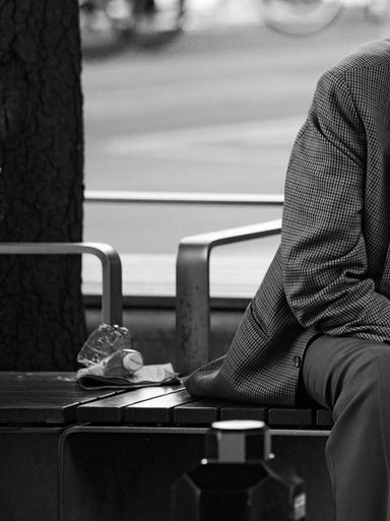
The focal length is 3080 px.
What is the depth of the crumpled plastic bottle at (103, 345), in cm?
754.7
